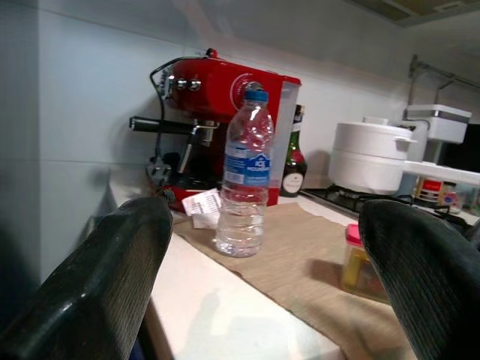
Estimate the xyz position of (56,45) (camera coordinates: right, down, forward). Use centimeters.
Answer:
(-36.4, -26.6, 58.7)

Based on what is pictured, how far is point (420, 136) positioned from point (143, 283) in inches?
42.26

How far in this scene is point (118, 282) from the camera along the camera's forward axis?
0.063 meters

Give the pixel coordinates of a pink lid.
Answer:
(353,235)

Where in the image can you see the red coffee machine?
(224, 126)

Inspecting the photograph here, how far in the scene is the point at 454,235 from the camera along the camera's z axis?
0.068m

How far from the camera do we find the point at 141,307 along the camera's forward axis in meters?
0.078

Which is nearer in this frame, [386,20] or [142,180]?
[142,180]

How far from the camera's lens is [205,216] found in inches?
20.16

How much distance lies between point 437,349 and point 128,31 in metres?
0.738

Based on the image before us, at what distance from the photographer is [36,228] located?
2.092ft

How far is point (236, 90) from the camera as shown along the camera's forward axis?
0.539 metres

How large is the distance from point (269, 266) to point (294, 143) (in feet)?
1.585

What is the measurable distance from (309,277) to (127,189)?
44.5cm

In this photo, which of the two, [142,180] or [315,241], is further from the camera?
[142,180]

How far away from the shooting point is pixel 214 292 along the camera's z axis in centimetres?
32.0

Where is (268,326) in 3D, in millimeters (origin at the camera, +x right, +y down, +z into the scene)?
(24, 133, 277)

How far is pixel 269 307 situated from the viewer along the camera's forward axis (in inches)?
12.06

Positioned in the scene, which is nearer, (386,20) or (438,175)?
(438,175)
